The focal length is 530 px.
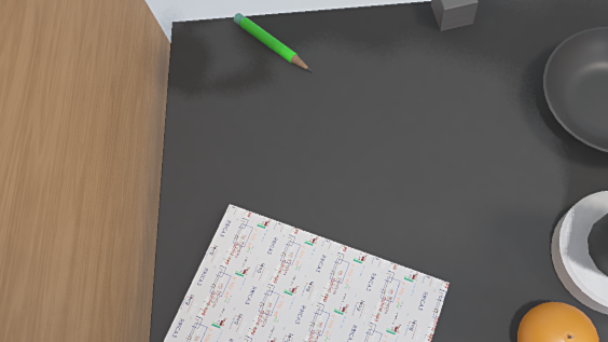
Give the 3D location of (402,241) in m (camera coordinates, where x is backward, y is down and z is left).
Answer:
(-0.563, 0.075, -0.107)

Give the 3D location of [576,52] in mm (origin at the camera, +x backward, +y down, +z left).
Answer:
(-602, -138, -318)

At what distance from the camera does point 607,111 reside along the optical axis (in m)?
0.584

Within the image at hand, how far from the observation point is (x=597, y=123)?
580mm

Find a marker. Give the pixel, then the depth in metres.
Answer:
(270, 41), 0.669 metres

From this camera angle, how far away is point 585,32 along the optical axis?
0.593 m

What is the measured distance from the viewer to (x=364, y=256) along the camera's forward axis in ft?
1.785

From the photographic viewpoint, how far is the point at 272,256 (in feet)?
1.829

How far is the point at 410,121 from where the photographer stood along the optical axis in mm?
616

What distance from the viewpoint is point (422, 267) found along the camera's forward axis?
549mm

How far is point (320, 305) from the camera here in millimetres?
531

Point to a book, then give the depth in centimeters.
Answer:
(307, 327), 52.4 centimeters

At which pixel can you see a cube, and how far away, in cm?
[454, 2], 62.2 cm
